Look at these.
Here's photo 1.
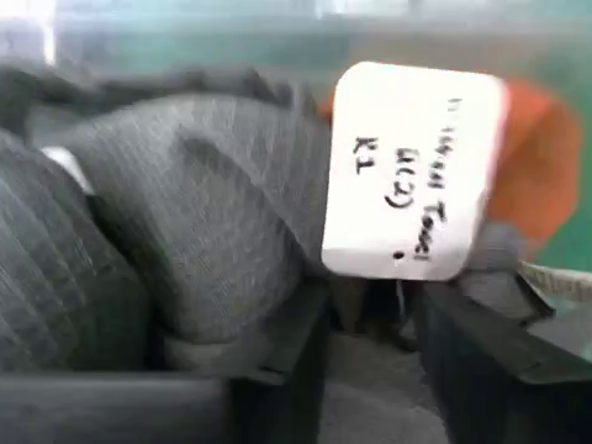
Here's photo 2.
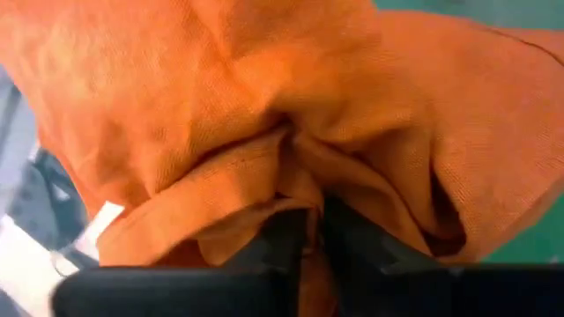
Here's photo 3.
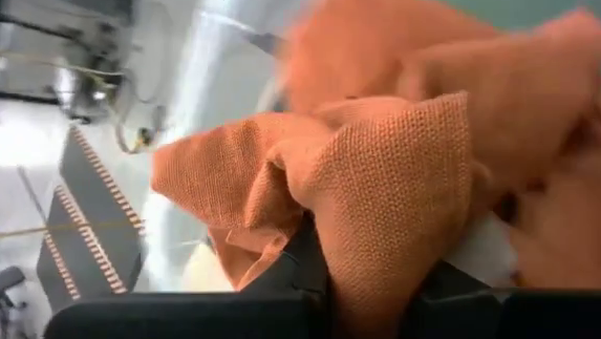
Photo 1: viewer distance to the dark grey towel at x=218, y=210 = 9.7 cm
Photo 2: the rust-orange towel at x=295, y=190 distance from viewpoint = 8.5 cm
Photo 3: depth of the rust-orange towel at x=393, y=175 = 6.5 cm
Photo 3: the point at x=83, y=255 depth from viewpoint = 259.9 cm
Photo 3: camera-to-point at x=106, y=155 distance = 239.5 cm
